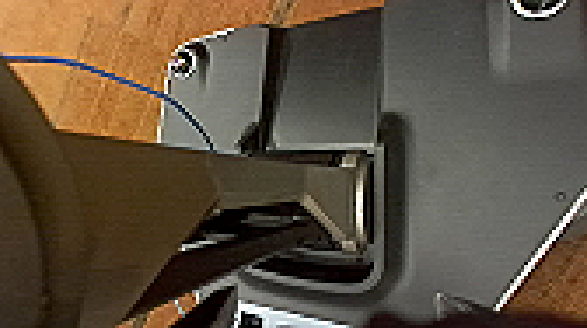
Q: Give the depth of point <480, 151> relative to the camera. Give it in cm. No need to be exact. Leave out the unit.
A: 36
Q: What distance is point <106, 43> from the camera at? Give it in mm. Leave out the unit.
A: 1146
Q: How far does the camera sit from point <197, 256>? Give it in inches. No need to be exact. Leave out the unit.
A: 7
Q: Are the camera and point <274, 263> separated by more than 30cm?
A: yes
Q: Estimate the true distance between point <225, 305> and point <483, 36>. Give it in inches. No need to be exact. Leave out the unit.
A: 17
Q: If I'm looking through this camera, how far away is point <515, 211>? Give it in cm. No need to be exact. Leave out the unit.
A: 34
